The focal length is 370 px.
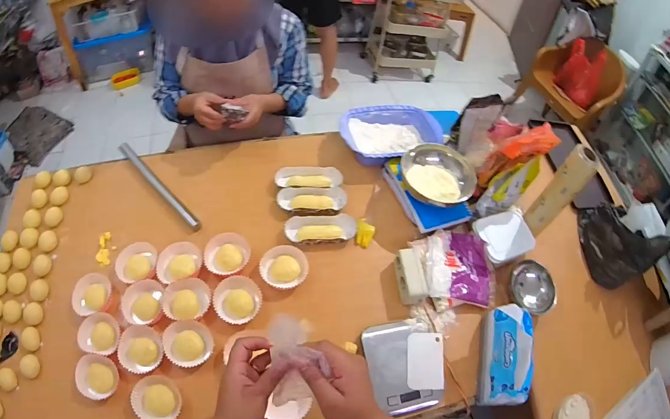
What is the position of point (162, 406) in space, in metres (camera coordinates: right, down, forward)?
(-0.291, 0.347, 0.517)

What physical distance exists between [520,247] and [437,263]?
207 millimetres

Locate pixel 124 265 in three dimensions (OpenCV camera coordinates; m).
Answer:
(-0.434, 0.117, 0.661)

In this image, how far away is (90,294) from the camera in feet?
1.995

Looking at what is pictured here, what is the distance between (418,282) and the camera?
683 mm

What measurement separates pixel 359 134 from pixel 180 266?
580mm

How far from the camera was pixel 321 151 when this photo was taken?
3.009ft

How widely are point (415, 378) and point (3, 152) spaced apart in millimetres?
2321

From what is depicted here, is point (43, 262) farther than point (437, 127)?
No

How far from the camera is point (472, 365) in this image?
65.7 centimetres

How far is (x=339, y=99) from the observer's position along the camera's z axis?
210.0 centimetres

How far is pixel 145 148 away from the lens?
6.271 feet

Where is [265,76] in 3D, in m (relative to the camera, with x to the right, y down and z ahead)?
(-0.175, -0.350, 0.903)

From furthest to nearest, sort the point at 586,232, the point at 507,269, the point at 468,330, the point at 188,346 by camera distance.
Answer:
1. the point at 586,232
2. the point at 507,269
3. the point at 468,330
4. the point at 188,346

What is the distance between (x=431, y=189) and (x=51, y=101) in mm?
2521

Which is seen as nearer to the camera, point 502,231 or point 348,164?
point 502,231

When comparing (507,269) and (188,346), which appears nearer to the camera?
(188,346)

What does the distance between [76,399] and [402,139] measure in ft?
3.107

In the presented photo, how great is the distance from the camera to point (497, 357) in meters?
0.609

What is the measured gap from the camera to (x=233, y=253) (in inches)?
28.13

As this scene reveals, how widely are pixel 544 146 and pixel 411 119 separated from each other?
1.263 ft

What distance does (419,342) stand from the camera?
657 millimetres

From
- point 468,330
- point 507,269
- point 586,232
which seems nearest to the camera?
point 468,330
